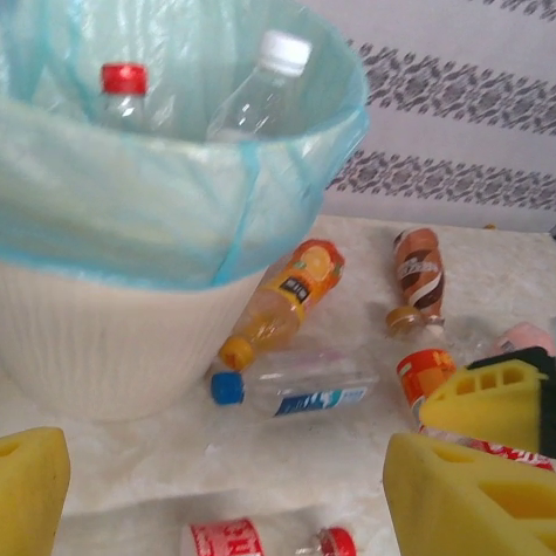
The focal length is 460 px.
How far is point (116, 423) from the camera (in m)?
0.406
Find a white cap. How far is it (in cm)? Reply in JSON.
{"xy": [285, 53], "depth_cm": 27.1}
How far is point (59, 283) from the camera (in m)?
0.242
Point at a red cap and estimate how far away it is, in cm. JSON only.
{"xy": [121, 79], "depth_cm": 29.8}
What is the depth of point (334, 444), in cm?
44.6
